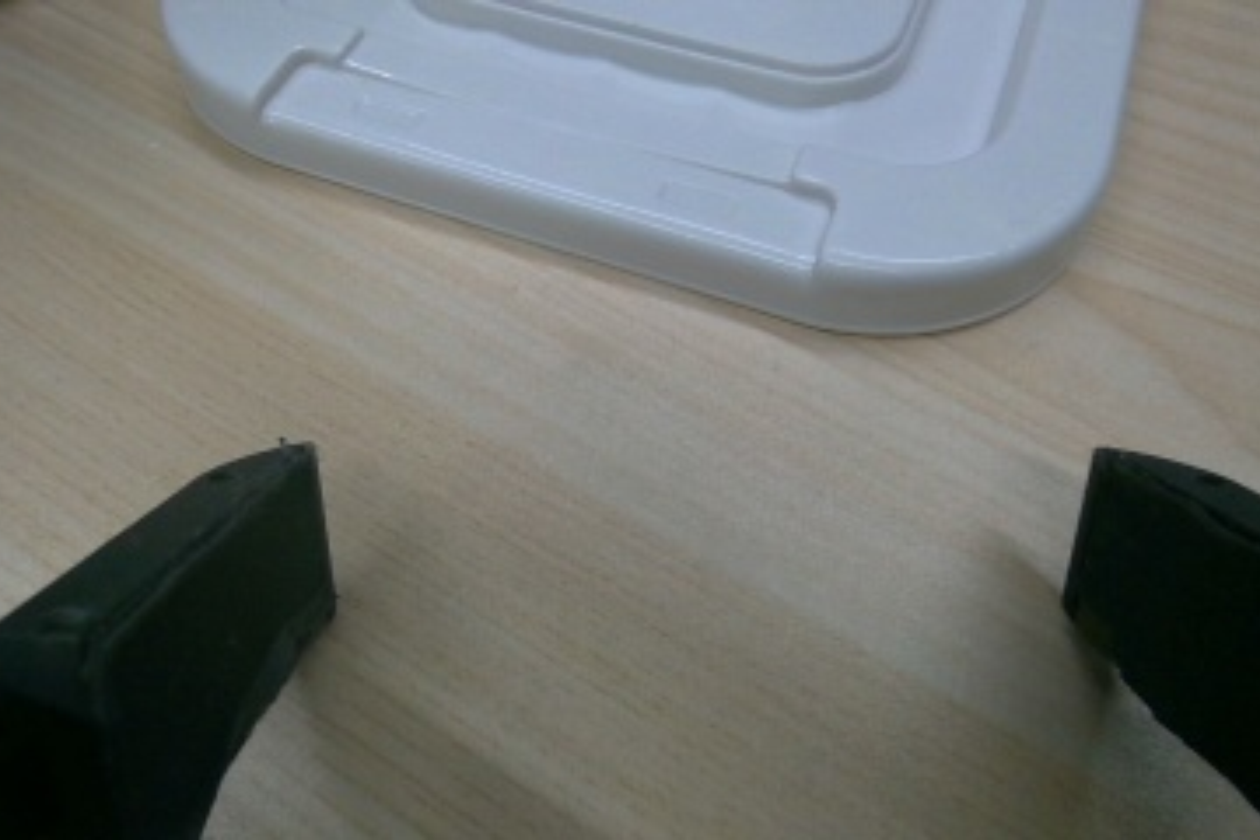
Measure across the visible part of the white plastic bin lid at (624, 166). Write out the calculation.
Actual size: about 13.0 cm
Endpoints: (292, 166), (1107, 166)
Size in the image = 1107 - 292 = 815 px
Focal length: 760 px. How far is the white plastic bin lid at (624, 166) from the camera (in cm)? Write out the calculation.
Distance from the camera = focal length * actual size / size in the image = 760 * 13.0 / 815 = 12.1 cm
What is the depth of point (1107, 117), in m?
0.12
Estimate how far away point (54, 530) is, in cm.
10.1
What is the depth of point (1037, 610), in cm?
9.6
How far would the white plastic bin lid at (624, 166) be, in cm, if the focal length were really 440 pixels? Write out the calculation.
Distance from the camera = focal length * actual size / size in the image = 440 * 13.0 / 815 = 7.0 cm
